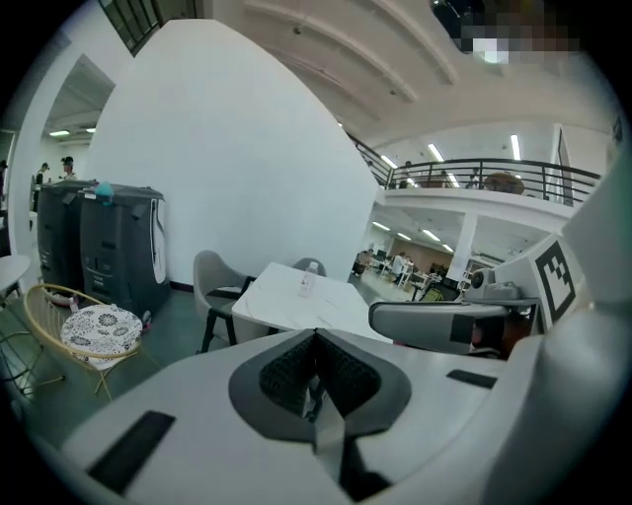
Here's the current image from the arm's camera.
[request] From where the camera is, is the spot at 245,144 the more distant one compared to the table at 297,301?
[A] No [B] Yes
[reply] B
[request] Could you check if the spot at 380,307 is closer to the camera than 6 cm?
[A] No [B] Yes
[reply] A
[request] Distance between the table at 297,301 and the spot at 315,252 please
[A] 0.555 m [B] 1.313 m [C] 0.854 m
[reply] B
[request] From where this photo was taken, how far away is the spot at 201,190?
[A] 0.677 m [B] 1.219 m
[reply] B
